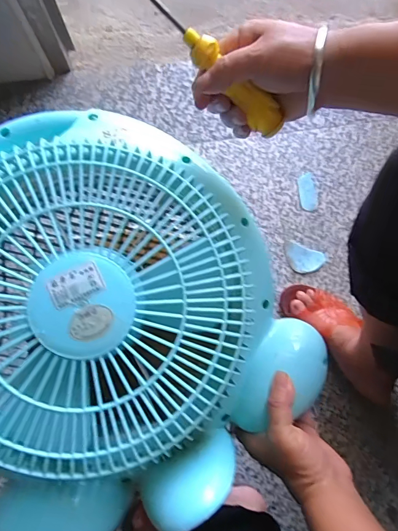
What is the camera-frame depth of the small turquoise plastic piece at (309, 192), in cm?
71.5
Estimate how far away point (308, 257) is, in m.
0.684
